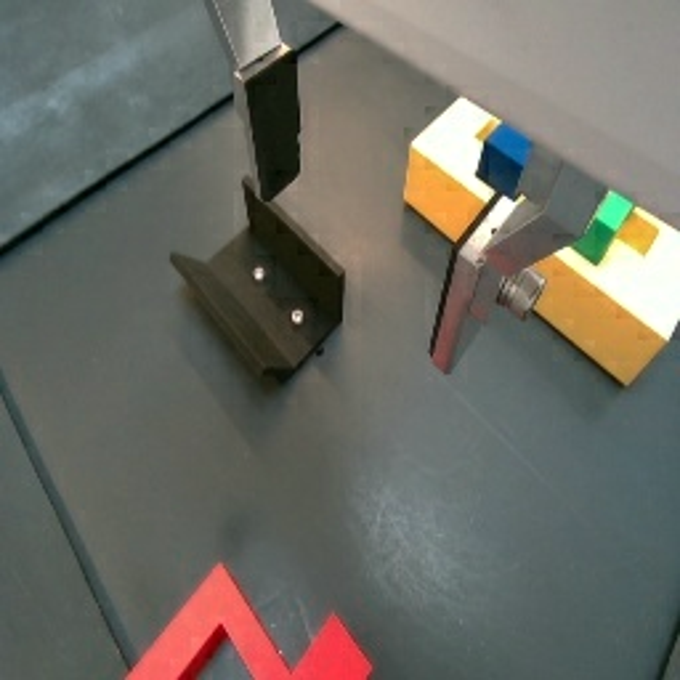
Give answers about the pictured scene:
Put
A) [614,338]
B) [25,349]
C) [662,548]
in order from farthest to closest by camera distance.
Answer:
[25,349]
[614,338]
[662,548]

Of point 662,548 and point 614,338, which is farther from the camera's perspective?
point 614,338

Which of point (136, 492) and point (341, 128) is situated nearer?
point (136, 492)

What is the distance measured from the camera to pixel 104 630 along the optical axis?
0.819ft

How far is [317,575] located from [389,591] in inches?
1.87

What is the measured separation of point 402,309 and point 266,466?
15.4 centimetres

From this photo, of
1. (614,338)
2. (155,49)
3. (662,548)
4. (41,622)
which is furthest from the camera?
(155,49)

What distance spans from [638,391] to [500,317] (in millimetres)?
114

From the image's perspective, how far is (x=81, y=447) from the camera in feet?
1.019

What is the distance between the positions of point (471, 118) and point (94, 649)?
16.90 inches

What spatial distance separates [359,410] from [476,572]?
0.117 m

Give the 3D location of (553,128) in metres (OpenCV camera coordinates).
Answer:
(0.032, -0.023, 0.059)

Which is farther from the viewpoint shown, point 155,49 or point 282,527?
point 155,49

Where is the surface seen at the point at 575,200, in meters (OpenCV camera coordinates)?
(0.051, -0.022, 0.087)

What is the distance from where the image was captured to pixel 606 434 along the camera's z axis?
0.316 m

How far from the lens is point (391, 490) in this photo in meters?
0.297

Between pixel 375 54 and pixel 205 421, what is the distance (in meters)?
0.424

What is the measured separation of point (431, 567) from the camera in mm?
275

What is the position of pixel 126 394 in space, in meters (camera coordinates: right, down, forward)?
(-0.165, 0.033, 0.329)

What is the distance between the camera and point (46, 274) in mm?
382

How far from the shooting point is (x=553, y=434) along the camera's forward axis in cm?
31.5

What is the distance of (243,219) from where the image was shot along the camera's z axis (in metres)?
0.413

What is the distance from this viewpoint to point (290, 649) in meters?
0.255
